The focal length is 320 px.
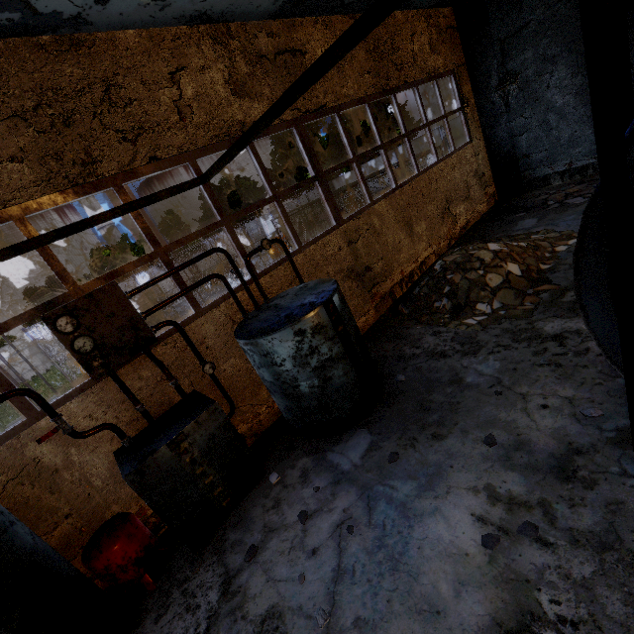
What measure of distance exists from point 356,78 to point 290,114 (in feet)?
8.57

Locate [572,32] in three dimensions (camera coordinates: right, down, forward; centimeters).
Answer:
(766, -856, 952)

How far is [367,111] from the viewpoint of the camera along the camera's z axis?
841 cm

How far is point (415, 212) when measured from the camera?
31.5ft

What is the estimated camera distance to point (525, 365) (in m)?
4.86

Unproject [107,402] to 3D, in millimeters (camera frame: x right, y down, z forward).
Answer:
(-3106, 1270, 4699)

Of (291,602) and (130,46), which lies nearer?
(291,602)

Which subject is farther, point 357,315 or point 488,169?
point 488,169

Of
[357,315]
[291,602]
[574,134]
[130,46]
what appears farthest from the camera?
[574,134]

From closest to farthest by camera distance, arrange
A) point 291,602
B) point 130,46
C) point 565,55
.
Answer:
1. point 291,602
2. point 130,46
3. point 565,55

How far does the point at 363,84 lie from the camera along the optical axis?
816 centimetres

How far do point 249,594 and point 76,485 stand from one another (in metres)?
2.84

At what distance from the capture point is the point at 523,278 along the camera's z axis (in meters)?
6.79

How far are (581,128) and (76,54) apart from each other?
13.8 metres

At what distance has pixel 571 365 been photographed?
4.50 metres

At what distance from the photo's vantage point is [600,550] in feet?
8.91

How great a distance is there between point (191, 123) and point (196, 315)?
3314 mm

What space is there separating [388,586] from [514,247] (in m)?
7.37

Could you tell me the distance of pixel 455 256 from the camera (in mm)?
7672

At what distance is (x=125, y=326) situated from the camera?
4.48 metres

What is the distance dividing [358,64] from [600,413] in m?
8.98

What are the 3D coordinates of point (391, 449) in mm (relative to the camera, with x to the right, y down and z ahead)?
(1084, 1916, 4594)

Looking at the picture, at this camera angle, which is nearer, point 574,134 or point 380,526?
point 380,526
